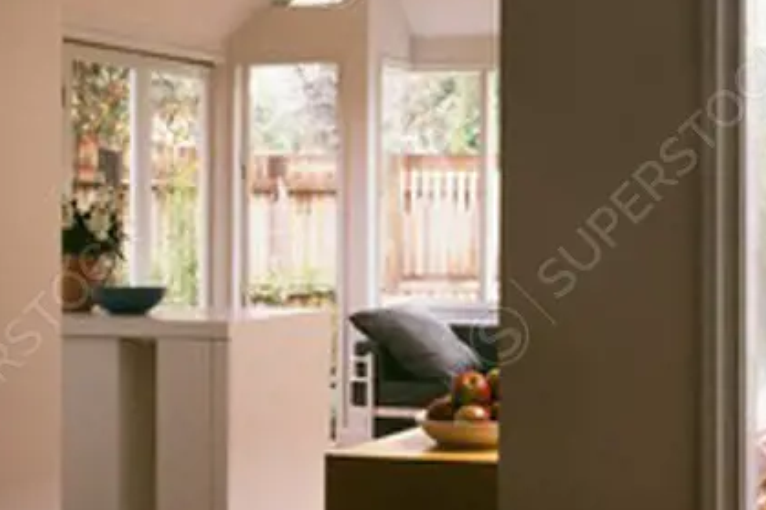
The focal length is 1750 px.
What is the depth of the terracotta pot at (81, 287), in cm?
572.3
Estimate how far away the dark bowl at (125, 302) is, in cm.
553.5
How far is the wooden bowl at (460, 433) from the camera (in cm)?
339.5
